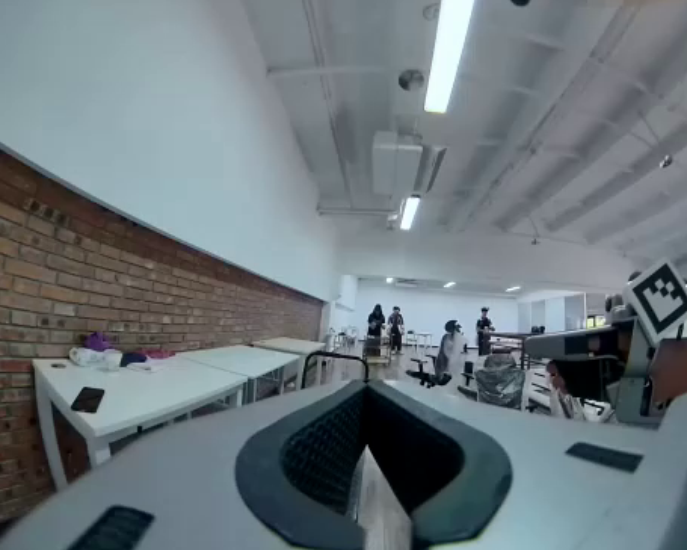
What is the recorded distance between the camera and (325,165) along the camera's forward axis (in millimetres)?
2972

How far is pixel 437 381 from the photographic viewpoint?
266.0cm

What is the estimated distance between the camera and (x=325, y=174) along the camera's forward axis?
10.426 ft

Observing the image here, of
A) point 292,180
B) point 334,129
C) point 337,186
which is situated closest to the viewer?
point 334,129

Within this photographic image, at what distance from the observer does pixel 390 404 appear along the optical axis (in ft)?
0.288

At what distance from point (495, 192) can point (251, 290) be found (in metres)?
3.845

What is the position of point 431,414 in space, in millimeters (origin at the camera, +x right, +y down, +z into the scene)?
(32, 52, 73)

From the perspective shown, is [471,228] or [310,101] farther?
[471,228]

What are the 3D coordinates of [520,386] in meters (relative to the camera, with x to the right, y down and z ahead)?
(1.731, 1.116, 1.755)

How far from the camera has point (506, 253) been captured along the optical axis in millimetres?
4388

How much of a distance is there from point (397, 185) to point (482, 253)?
314.6cm

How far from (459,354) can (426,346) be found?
231.9 centimetres

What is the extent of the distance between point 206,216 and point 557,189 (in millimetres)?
4615

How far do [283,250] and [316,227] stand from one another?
48.00 inches

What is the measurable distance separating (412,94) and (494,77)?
0.792 metres

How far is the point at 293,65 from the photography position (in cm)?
152.6

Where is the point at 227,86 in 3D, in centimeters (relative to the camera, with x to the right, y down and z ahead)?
(-80.5, -126.1, 119.6)

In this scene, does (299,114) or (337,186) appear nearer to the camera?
(299,114)

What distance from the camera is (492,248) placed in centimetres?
447.9

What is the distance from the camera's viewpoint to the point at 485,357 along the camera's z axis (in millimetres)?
2155

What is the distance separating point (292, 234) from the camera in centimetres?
269.7

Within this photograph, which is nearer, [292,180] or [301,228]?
[292,180]

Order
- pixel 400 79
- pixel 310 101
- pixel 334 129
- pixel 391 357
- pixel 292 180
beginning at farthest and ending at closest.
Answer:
pixel 391 357 → pixel 292 180 → pixel 334 129 → pixel 310 101 → pixel 400 79
